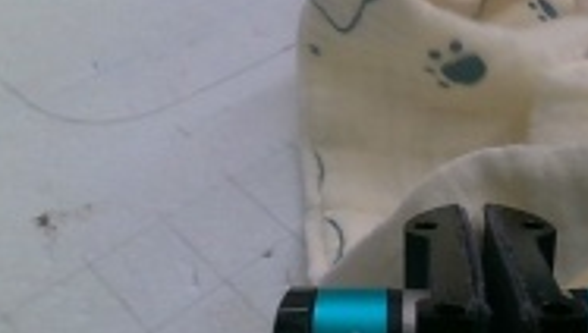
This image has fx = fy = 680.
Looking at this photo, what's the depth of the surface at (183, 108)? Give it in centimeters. 19.9
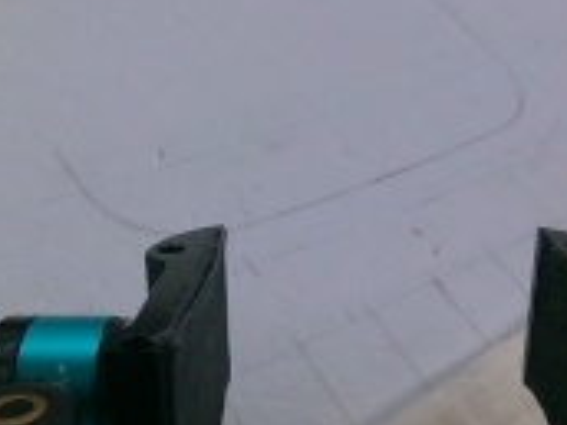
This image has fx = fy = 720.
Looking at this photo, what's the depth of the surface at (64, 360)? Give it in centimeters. 7.7
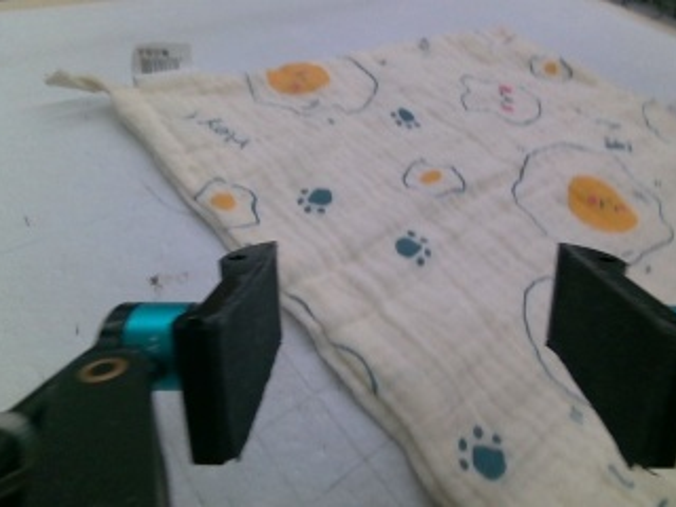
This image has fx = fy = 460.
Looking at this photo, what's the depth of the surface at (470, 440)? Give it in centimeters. 13.1
